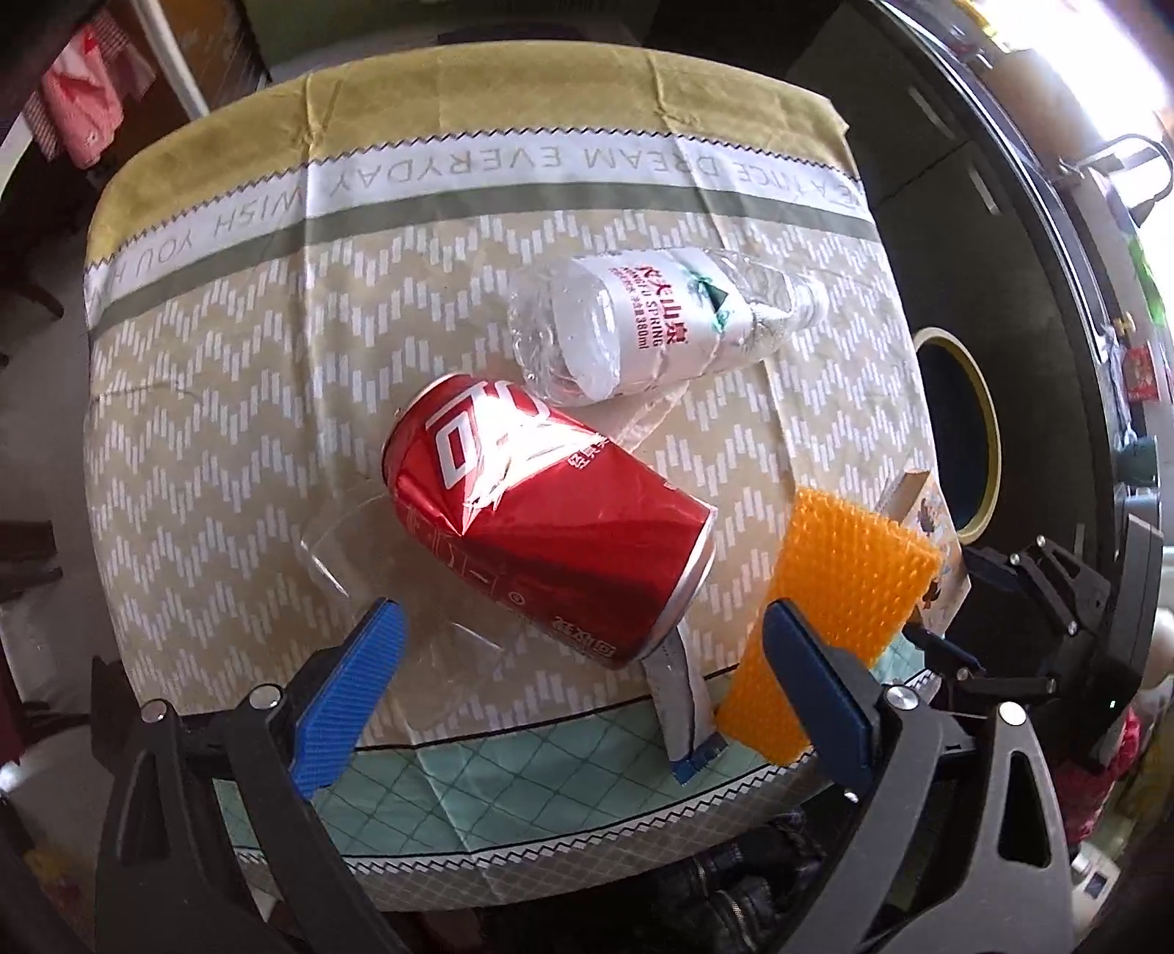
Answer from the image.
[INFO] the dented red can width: 2.6 in
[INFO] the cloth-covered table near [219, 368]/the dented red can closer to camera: The dented red can
